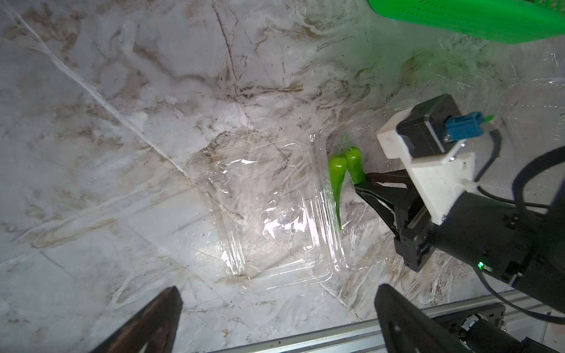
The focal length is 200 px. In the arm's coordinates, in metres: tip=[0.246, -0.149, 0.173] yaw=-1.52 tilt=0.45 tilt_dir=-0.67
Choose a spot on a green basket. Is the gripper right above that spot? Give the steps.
Green basket: pixel (477, 17)
Where the gripper would land: (240, 208)
Error right in the picture ≈ 0.272 m
Error up in the picture ≈ 0.209 m
Picture right, in the arm's axes = (cos(yaw), sin(yaw)) = (cos(-1.52), sin(-1.52)) = (0.051, -0.999)
Picture up, in the arm's axes = (-sin(yaw), cos(yaw)) = (0.999, 0.051)
Move = error right * picture right + error up * picture up = 0.272 * (0.051, -0.999) + 0.209 * (0.999, 0.051) = (0.223, -0.261) m
Target = tip + move = (0.246, -0.149) + (0.223, -0.261) = (0.469, -0.410) m
Length of the move = sqrt(0.223^2 + (-0.261)^2) = 0.343 m
Lined up (within 0.02 m)? 0.343 >= 0.02, so no
